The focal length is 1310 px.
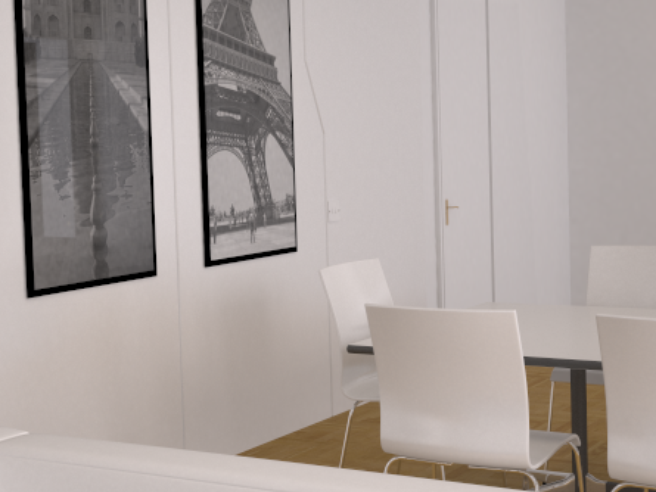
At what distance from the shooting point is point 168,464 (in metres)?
2.32

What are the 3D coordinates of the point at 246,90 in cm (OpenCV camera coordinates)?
(-37, -71, 596)

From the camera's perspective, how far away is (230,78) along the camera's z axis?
584 centimetres

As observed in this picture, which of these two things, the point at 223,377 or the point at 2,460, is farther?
the point at 223,377

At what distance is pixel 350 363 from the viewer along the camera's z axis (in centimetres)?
497

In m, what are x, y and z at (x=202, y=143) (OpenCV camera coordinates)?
(-0.55, -0.45, 5.68)

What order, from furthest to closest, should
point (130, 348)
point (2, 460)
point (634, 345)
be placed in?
point (130, 348) > point (634, 345) > point (2, 460)

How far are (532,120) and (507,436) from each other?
19.9 ft

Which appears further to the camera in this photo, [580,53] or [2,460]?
[580,53]

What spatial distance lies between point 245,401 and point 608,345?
2.71 meters

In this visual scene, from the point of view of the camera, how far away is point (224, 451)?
19.3 feet

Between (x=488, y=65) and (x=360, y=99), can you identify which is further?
(x=488, y=65)

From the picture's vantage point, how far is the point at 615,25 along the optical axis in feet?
32.8

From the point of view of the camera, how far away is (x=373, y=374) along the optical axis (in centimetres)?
517

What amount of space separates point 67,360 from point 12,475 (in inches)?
98.3

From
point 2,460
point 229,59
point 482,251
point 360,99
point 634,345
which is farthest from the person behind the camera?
point 482,251

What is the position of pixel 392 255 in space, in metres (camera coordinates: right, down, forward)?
(0.36, 0.05, 7.32)

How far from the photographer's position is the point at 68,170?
4.89 metres

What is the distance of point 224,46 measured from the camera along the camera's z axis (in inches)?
228

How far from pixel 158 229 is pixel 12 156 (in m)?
0.92

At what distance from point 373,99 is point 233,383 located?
1949 mm

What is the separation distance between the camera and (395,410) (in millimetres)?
3995

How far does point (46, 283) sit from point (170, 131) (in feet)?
3.28
